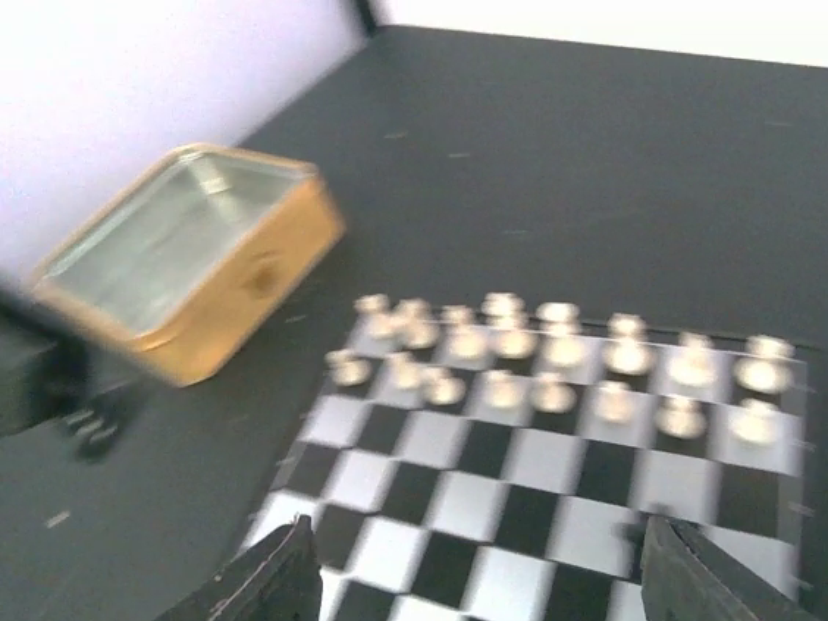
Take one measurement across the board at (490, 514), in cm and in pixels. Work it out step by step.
True span ≈ 26.6 cm
Endpoints: (261, 507), (803, 524)
Apparent span = √((803 - 261)² + (524 - 507)²) = 542 px
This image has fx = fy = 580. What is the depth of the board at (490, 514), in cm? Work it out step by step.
Distance = focal length × true span / apparent span = 580 × 26.6 / 542 = 28.5 cm
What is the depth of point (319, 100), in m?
0.642
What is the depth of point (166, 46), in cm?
60.6
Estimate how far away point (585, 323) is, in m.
0.335
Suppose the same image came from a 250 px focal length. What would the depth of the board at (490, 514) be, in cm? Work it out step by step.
Distance = focal length × true span / apparent span = 250 × 26.6 / 542 = 12.3 cm
